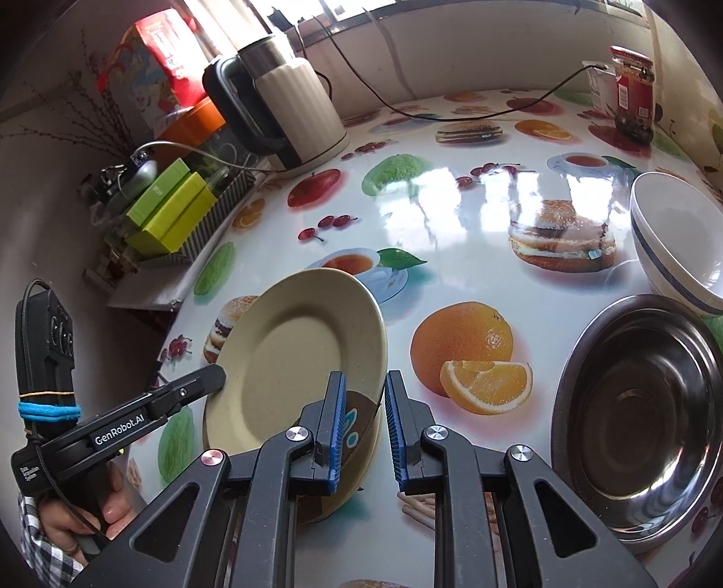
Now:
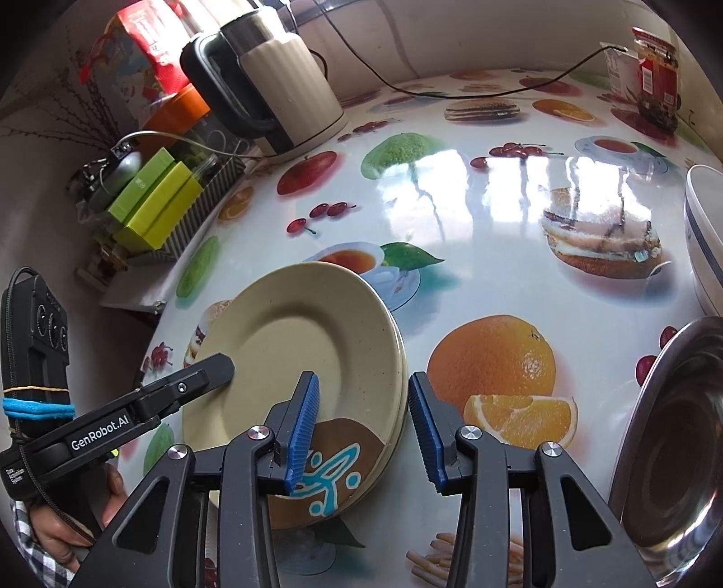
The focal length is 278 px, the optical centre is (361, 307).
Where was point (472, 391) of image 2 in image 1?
[446, 358]
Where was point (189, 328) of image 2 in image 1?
[208, 321]
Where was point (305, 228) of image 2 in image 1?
[314, 236]
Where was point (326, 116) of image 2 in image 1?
[330, 135]
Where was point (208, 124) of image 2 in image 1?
[221, 138]
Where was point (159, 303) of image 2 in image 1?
[175, 301]
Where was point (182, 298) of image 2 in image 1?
[200, 295]
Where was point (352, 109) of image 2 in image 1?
[354, 128]
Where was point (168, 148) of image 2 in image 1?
[183, 158]
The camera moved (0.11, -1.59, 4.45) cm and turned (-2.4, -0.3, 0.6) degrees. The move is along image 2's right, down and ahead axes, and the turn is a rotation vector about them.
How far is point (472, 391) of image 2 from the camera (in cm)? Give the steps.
In image 1: (446, 358)
Lens distortion: too large to triangulate
Depth by eye ≈ 12.0 cm
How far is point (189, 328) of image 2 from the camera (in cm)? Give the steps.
In image 1: (208, 321)
Lens distortion: too large to triangulate
Depth by eye ≈ 24.9 cm
